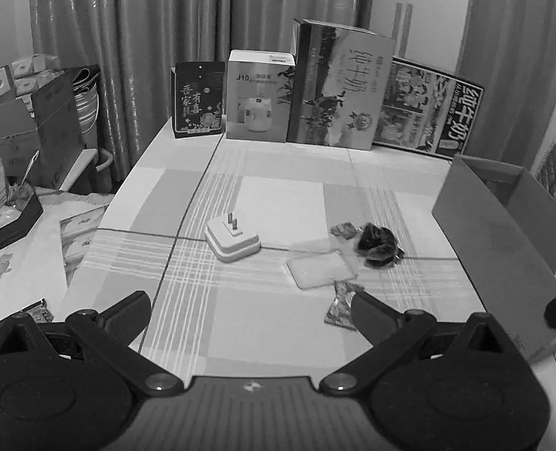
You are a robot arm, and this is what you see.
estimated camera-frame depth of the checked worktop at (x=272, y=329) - 33.5 cm
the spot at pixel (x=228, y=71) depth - 55.8 cm
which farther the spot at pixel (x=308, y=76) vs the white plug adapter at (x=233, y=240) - the spot at pixel (x=308, y=76)
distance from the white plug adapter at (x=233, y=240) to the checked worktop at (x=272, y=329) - 12.7 cm
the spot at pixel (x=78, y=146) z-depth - 115.3 cm
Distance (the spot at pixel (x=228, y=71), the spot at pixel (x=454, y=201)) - 49.3 cm
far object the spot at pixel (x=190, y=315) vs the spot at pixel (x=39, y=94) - the spot at pixel (x=39, y=94)
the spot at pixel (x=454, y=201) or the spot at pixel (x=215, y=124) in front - the spot at pixel (x=454, y=201)
